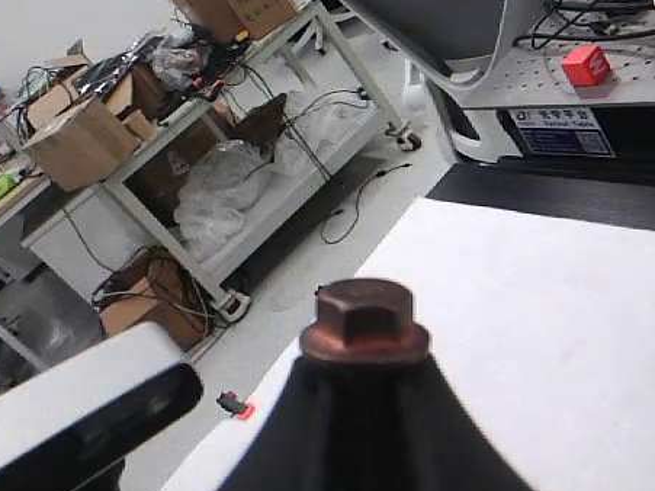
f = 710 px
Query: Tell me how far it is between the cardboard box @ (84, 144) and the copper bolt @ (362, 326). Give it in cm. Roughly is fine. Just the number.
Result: 199
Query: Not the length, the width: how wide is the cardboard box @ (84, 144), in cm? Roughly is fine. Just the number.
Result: 25
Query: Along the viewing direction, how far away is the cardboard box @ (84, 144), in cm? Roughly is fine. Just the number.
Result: 193
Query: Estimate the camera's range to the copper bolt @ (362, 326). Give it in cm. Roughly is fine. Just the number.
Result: 10
